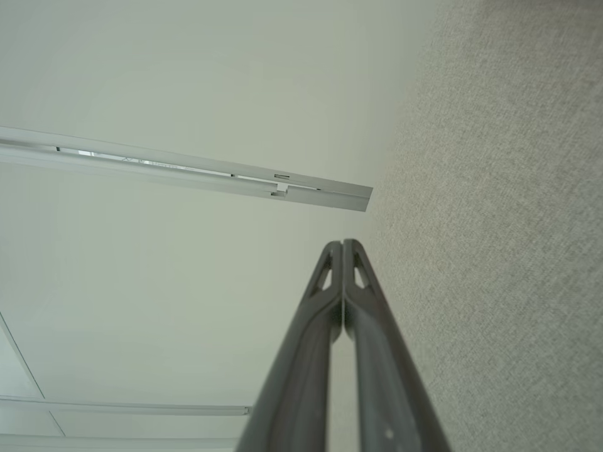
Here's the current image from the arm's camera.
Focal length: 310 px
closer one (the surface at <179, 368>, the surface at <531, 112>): the surface at <531, 112>
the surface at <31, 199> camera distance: 30 inches
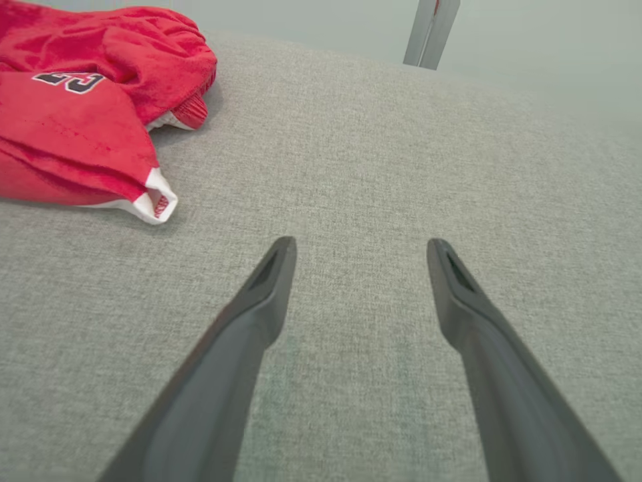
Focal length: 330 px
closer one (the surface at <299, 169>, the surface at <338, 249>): the surface at <338, 249>
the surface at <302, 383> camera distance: 5 inches
